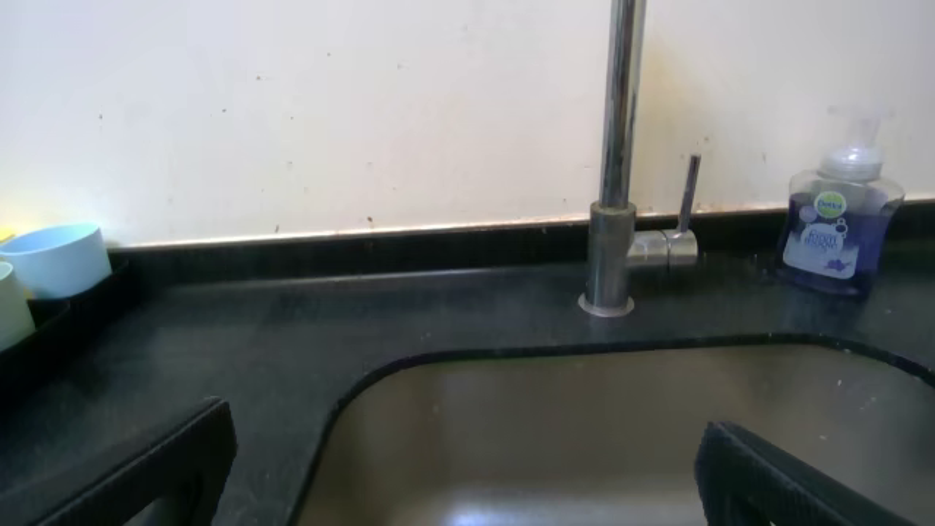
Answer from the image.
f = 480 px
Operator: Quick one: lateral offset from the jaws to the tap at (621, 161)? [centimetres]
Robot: Right 10.8 cm.
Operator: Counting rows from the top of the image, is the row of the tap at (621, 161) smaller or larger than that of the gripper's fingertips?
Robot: Smaller.
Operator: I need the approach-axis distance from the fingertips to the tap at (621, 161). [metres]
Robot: 0.322 m.
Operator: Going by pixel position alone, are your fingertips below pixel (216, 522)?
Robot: No.
